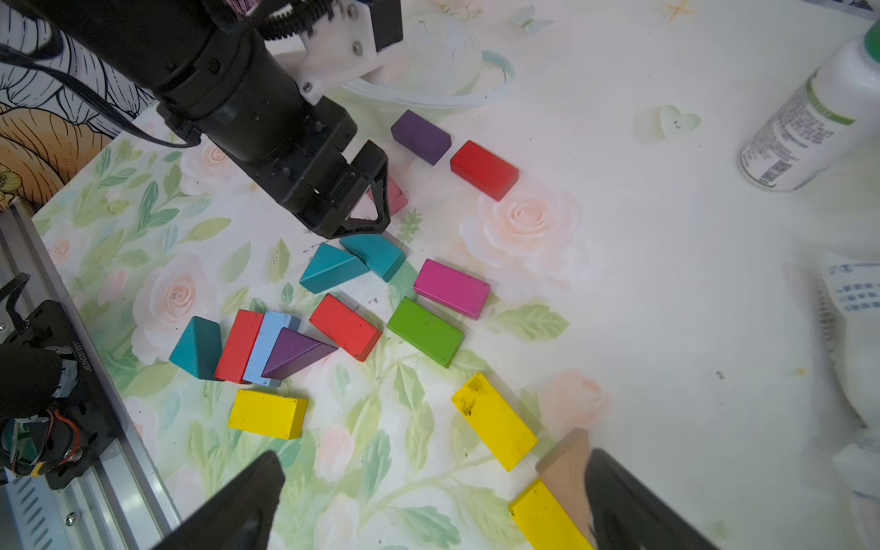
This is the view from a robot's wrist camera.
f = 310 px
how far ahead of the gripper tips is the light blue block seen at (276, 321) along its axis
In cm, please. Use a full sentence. Counting only the direction the gripper points, the light blue block seen at (276, 321) is ahead of the jaw tips by 17.2 cm.
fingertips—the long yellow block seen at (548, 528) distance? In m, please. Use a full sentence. From the end effector fingertips to the long yellow block seen at (548, 528) it is 0.155 m.
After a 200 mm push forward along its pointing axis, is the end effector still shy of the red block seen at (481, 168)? yes
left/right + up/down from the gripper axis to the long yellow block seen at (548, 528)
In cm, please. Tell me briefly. Shift 7.3 cm to the right and 12.7 cm down.
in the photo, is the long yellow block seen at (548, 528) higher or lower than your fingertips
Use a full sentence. The long yellow block seen at (548, 528) is lower in the photo.
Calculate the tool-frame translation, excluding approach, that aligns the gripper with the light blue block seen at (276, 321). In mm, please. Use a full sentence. The gripper should go 142 mm to the left and 63 mm down.
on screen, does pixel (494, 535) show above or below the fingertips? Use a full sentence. In the photo, pixel (494, 535) is below the fingertips.
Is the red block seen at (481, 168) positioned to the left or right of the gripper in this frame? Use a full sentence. From the hand's current position, the red block seen at (481, 168) is to the right.
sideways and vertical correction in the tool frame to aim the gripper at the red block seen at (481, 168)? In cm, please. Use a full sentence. The gripper should go 4.4 cm to the right and 5.2 cm up.
